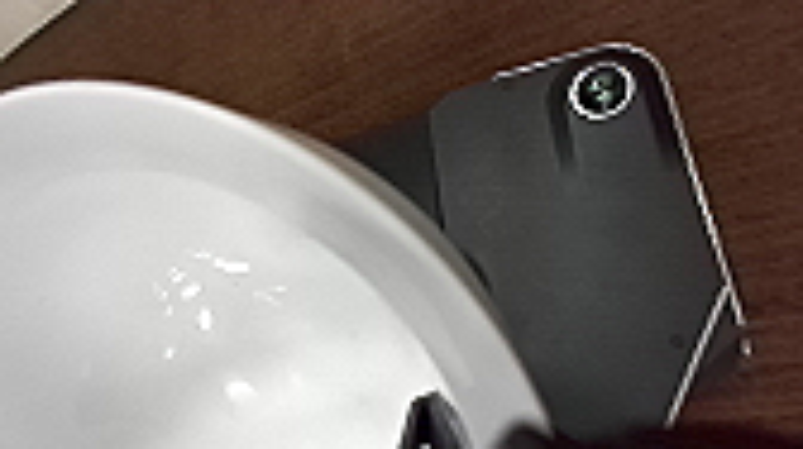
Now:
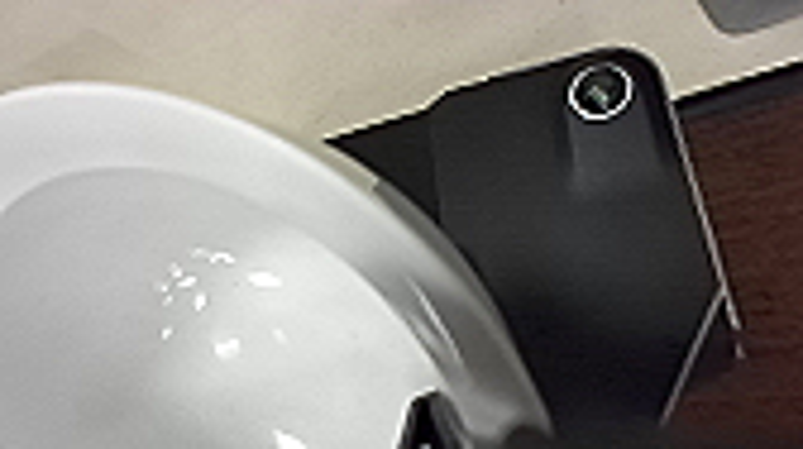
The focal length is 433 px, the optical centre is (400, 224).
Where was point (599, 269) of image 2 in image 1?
[602, 269]
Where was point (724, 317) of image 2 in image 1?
[728, 312]
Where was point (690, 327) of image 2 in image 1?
[695, 327]
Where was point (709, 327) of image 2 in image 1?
[714, 326]
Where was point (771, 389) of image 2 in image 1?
[777, 386]
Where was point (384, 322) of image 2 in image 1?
[385, 326]
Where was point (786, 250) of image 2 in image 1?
[790, 247]
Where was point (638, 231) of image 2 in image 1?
[640, 230]
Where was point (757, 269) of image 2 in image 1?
[761, 267]
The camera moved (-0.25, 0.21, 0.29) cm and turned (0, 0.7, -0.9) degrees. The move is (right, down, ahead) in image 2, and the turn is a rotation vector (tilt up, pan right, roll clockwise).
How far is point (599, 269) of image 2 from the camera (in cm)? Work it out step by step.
Match in image 1: (602, 269)
Lens distortion: small
With the camera's turn undone = (602, 269) rotated by (0, -0.7, 0.9) degrees = (595, 272)
Disparity in x = 595 − 599 = -4 px, too small to triangulate
Depth by eye ≈ 38.0 cm
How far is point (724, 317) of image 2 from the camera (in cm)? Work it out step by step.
Match in image 1: (728, 312)
Lens distortion: small
With the camera's turn undone = (728, 312) rotated by (0, -0.7, 0.9) degrees = (718, 316)
Disparity in x = 718 − 724 = -6 px, too small to triangulate
Depth by eye ≈ 33.3 cm
